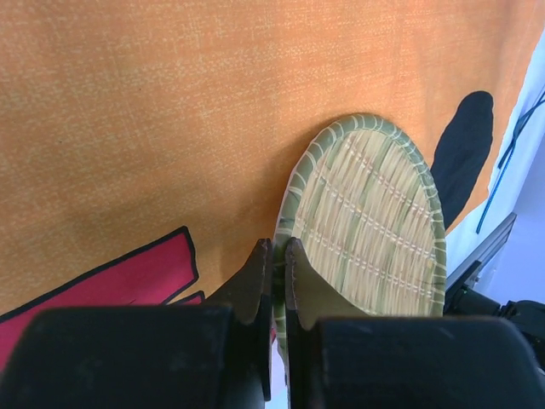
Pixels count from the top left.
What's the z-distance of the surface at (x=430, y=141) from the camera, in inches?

10.3 inches.

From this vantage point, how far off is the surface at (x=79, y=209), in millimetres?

102 millimetres.

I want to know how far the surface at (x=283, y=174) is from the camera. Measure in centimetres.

16.1 centimetres.

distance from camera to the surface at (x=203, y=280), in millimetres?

152 millimetres.

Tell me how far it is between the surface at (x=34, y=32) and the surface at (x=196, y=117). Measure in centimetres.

5.0 centimetres.

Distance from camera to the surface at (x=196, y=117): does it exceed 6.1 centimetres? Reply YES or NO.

YES.

